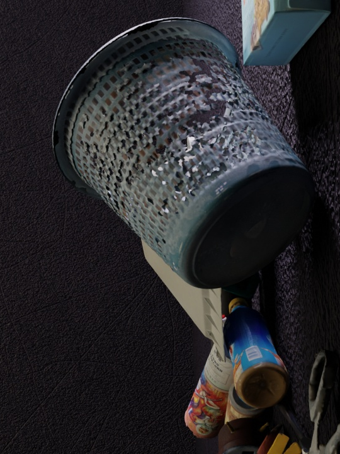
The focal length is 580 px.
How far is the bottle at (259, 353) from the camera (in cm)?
77.2
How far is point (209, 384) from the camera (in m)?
0.870
